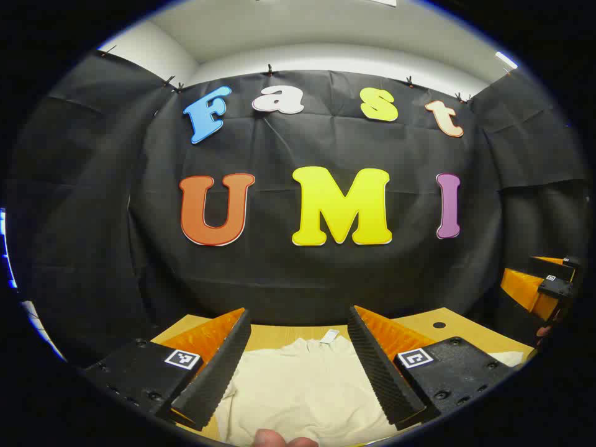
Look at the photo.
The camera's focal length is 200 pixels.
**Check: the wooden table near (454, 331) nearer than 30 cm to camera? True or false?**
false

